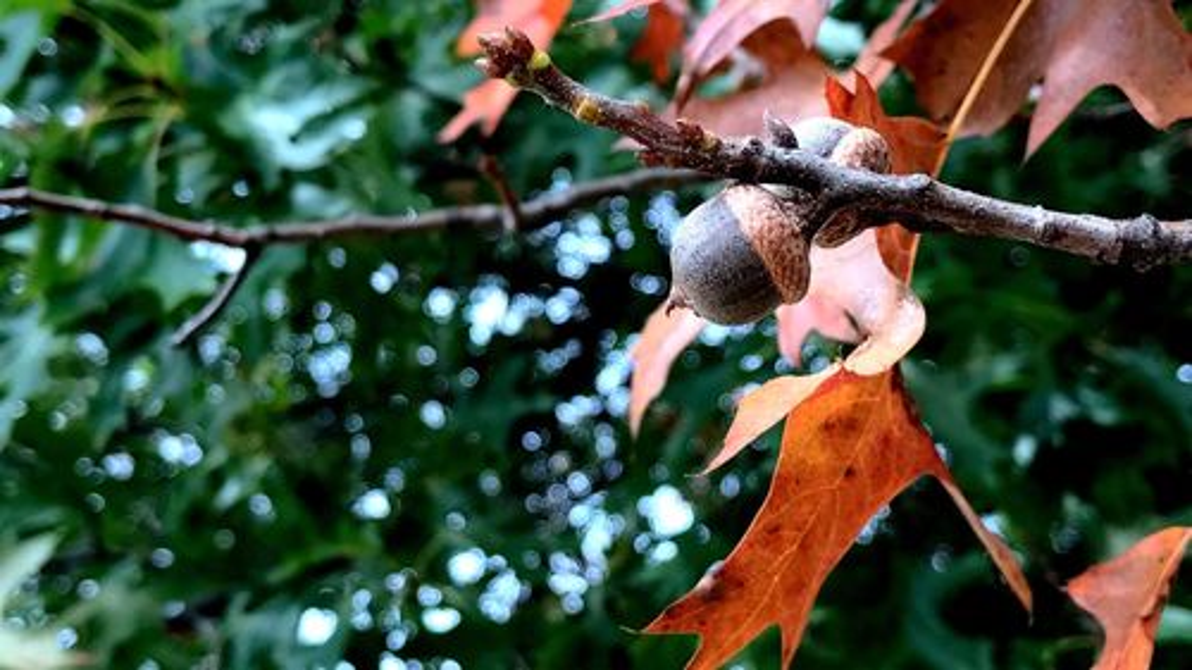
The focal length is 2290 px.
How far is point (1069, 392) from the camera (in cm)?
43.4
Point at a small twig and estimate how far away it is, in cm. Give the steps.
Location: (218, 299)
Opposite edges: (177, 344), (261, 246)
Size in the image = √((261 - 177)² + (344 - 246)²) = 129 px
Actual size ≈ 2.0 cm
Depth = focal length × actual size / size in the image = 2290 × 2.0 / 129 = 35.5 cm
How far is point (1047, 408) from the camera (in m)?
0.430
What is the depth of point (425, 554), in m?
0.447
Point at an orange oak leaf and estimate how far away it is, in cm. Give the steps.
Location: (814, 518)
Opposite edges: (690, 666), (909, 404)
Size in the image = √((909 - 690)² + (666 - 404)²) = 341 px
Actual size ≈ 3.9 cm
Depth = focal length × actual size / size in the image = 2290 × 3.9 / 341 = 26.2 cm
